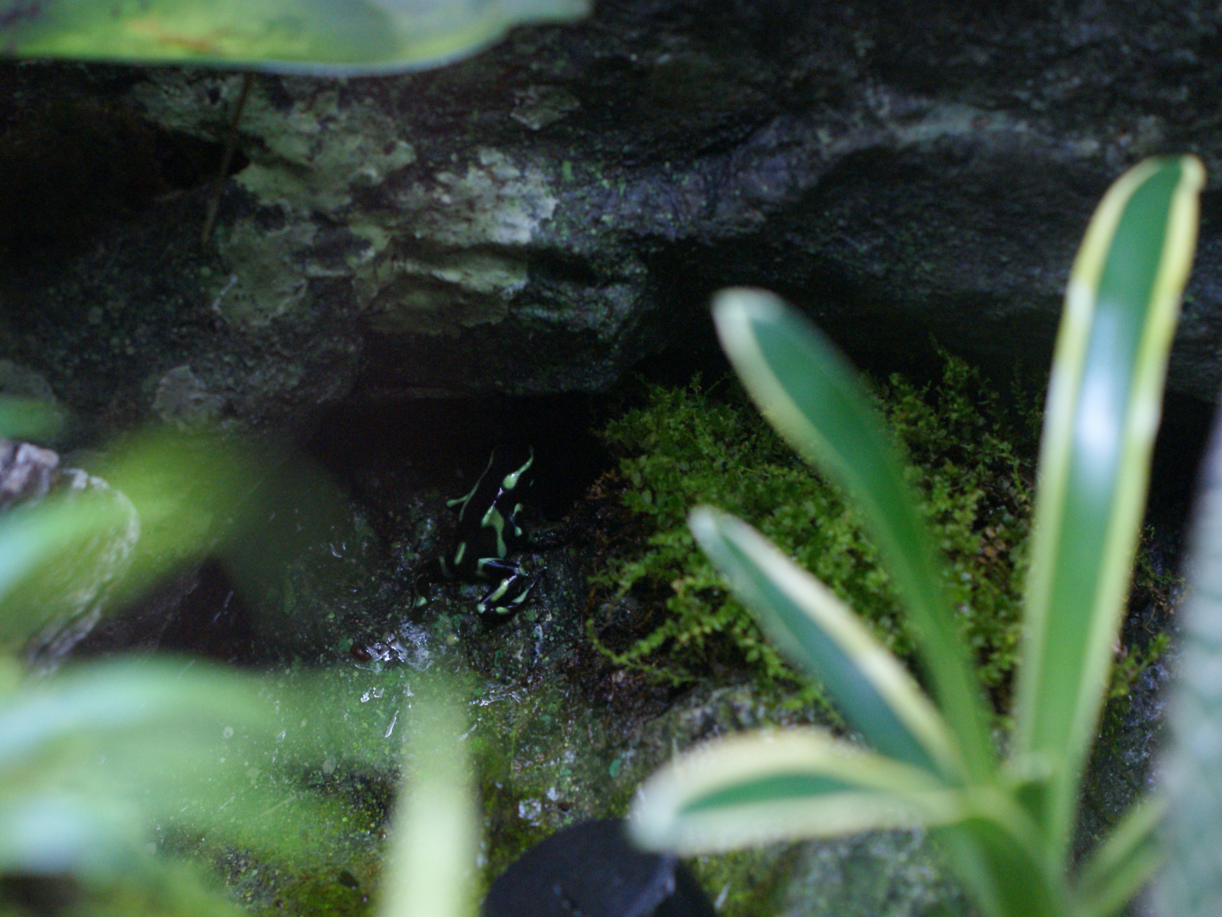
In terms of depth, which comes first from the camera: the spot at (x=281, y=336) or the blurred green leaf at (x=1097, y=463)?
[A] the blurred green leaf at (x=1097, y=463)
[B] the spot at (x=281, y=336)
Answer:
A
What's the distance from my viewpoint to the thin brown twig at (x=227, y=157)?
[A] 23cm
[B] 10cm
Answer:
A
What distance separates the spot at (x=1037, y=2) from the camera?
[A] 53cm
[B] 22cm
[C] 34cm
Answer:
B
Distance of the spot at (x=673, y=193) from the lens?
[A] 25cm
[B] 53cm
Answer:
A
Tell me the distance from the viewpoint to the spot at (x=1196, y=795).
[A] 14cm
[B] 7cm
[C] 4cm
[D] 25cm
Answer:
A
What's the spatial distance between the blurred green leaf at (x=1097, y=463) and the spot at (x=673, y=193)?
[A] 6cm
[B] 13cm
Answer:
B
